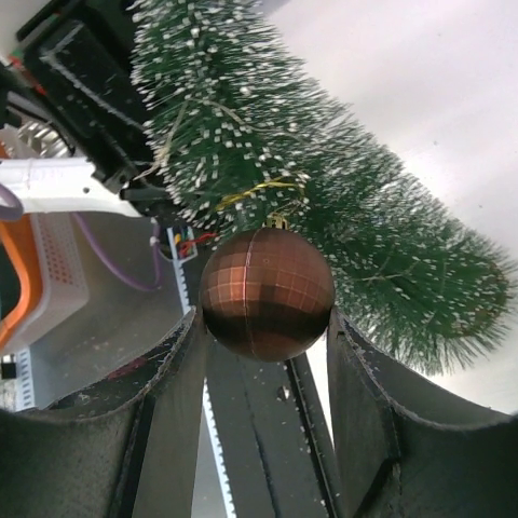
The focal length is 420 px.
<question>Can you tell me if the copper ball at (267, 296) is too wide for a gripper that opens to 0.064 m? Answer yes or no.</question>
<answer>no</answer>
<question>Moving the copper ball toward the tree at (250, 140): up or down, as seen in the picture?</question>
<answer>up</answer>
